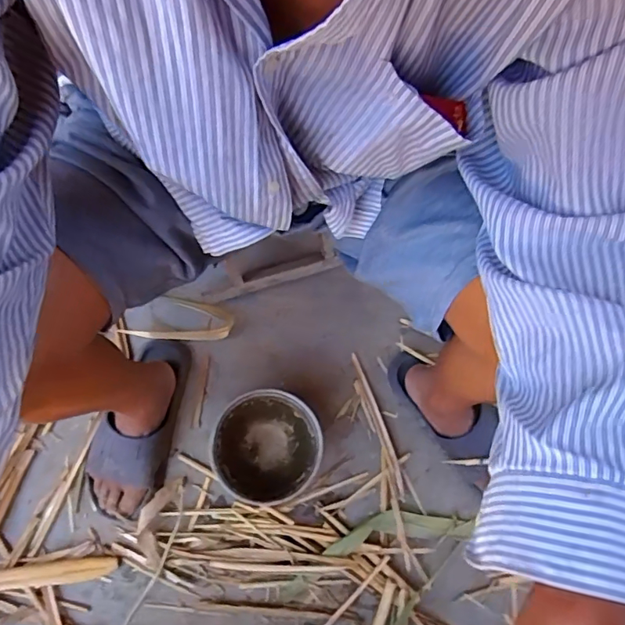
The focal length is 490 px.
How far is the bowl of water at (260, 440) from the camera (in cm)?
74.4
